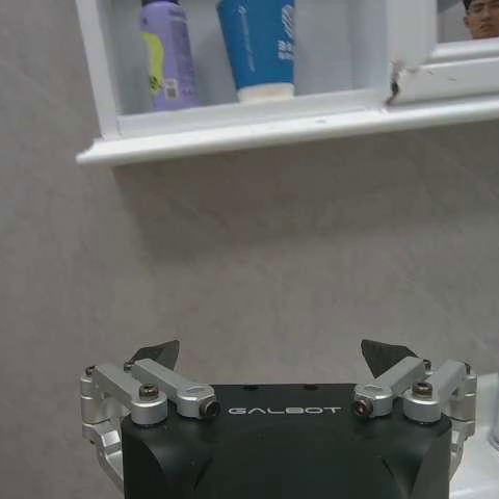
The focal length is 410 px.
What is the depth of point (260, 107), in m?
0.40
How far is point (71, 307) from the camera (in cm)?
52.3
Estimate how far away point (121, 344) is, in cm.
54.1
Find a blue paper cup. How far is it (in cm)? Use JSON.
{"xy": [259, 26], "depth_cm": 38.1}
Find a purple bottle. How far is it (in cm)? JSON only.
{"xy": [173, 88], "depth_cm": 38.6}
